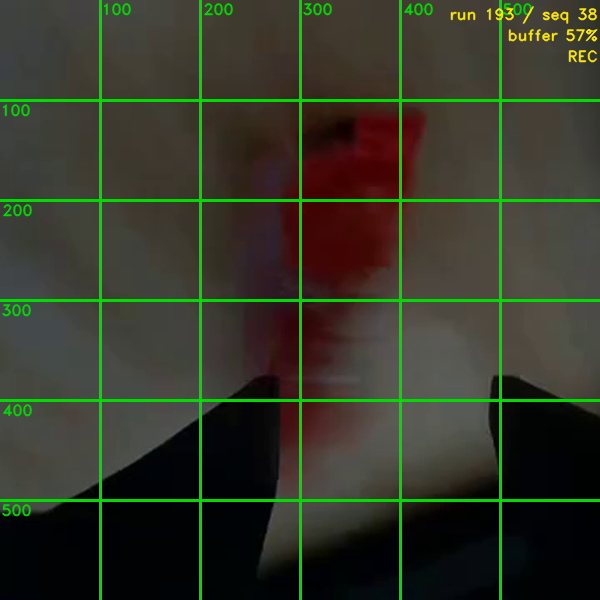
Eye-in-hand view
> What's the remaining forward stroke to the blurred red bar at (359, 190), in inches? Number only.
0.5
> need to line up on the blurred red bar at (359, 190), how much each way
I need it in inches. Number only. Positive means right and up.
-0.2, +1.5
